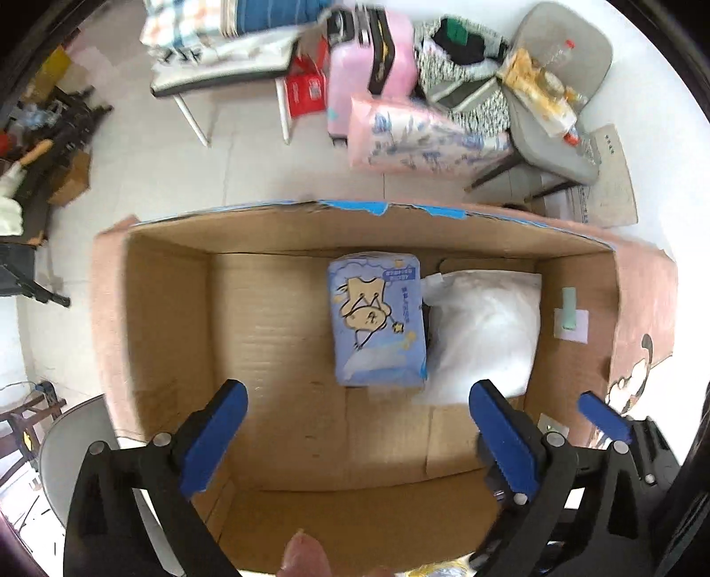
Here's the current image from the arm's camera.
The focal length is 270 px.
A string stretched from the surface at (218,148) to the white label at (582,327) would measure 45.7 inches.
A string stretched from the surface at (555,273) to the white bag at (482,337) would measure 4.8 inches.
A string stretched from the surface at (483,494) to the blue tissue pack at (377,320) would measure 8.5 inches.
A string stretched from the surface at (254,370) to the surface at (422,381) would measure 5.4 inches.
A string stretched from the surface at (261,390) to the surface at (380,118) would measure 26.2 inches.
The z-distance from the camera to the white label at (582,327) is 7.1 inches.
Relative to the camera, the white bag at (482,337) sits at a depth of 6.9 inches.
